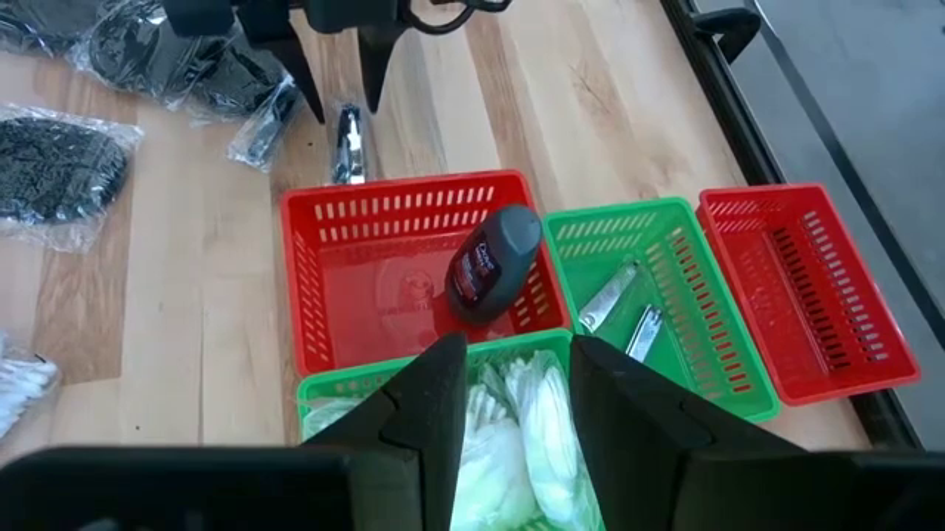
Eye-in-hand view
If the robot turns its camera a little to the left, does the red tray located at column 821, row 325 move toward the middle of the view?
no
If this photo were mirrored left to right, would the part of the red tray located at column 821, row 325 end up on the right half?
no
